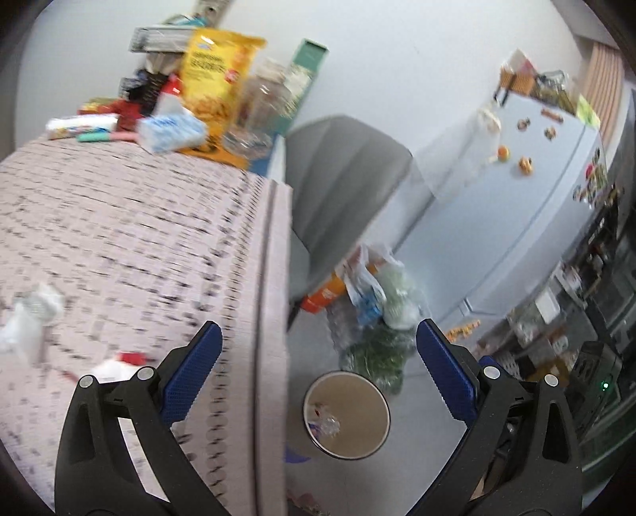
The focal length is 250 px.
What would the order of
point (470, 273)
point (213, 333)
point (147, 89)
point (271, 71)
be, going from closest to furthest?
point (213, 333), point (271, 71), point (147, 89), point (470, 273)

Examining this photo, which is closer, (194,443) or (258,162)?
(194,443)

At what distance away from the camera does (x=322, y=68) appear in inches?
26.89

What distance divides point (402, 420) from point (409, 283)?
0.709 metres

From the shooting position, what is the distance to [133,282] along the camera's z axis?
0.617ft

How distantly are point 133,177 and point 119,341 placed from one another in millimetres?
273

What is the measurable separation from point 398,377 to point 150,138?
3.768 feet

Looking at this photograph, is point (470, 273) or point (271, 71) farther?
point (470, 273)

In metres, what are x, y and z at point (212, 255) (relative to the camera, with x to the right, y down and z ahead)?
(-0.121, 0.000, 0.262)

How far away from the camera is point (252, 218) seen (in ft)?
1.135

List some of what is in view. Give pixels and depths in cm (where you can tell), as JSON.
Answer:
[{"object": "red-and-white wrapper", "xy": [119, 363]}, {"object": "round bin", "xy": [347, 415], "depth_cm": 63.2}, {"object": "table", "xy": [167, 222], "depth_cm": 26.4}]

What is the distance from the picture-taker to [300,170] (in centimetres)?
84.1

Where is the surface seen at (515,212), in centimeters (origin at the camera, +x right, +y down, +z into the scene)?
(69.1, -14.9, 63.9)

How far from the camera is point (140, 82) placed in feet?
1.632

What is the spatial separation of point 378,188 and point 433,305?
59.7 cm

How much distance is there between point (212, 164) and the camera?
41.6cm

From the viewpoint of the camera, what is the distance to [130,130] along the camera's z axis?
38.3 cm

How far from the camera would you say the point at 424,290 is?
99.7 cm
